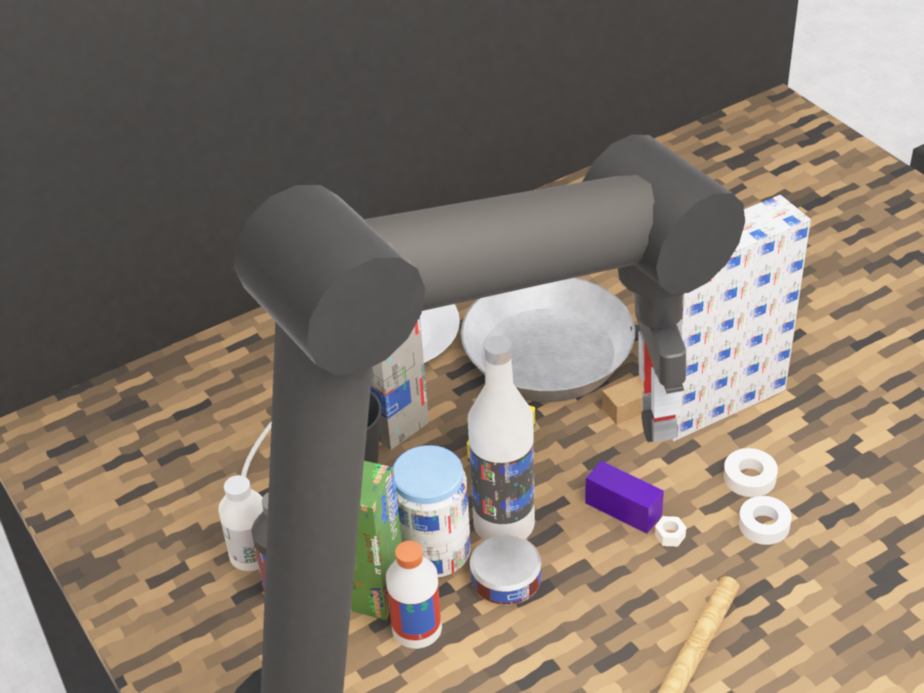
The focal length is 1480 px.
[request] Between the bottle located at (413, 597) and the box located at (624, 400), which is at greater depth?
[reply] box
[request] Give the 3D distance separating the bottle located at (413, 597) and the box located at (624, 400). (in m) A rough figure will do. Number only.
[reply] 0.5
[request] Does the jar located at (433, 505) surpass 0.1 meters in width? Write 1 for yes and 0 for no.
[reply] 0
